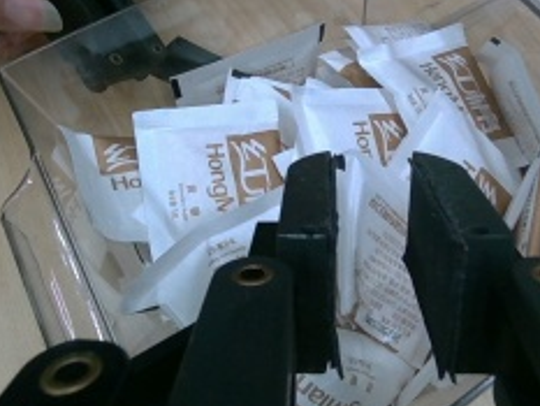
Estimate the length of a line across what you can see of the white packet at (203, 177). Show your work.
Actual size ≈ 4.3 cm
Opposite edges: (145, 184), (276, 169)
Apparent size = sqrt((276 - 145)^2 + (184 - 169)^2) = 132 px
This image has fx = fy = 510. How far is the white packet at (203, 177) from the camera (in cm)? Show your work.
Distance from the camera = focal length * actual size / apparent size = 510 * 4.3 / 132 = 16.6 cm
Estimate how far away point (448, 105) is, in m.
0.178
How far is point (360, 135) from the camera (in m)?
0.177
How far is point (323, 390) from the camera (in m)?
0.140
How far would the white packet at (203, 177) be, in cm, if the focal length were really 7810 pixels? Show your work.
Distance from the camera = focal length * actual size / apparent size = 7810 * 4.3 / 132 = 254.4 cm
